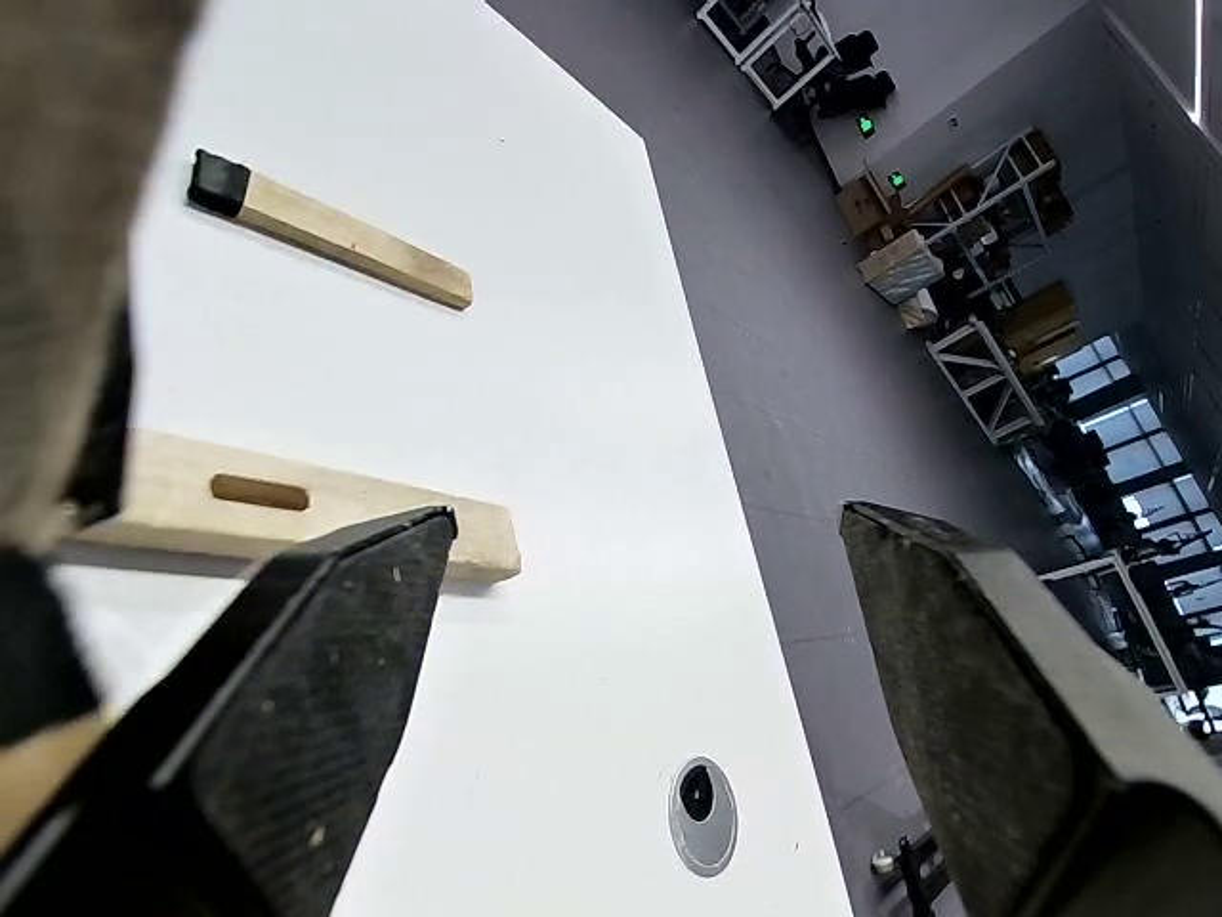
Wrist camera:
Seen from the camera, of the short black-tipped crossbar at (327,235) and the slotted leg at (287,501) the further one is the short black-tipped crossbar.
